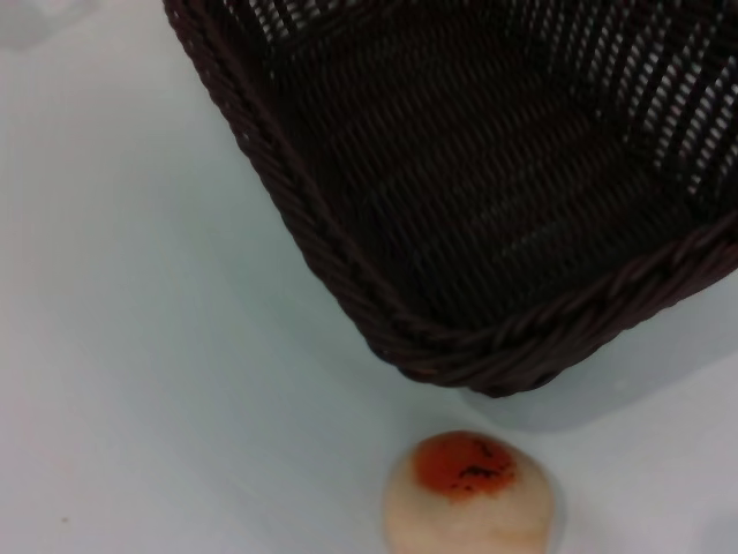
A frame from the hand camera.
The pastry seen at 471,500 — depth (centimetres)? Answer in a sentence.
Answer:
It's about 23.5 cm away.
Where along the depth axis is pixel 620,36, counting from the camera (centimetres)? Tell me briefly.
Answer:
33.3 cm.
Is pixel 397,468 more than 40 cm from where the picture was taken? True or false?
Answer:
false
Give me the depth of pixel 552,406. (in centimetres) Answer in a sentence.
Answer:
It's roughly 28.8 cm from the lens.
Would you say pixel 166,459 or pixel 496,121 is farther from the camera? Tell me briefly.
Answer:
Pixel 496,121, by depth.
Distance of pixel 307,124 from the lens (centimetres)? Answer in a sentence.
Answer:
Pixel 307,124 sits about 37.7 cm away.
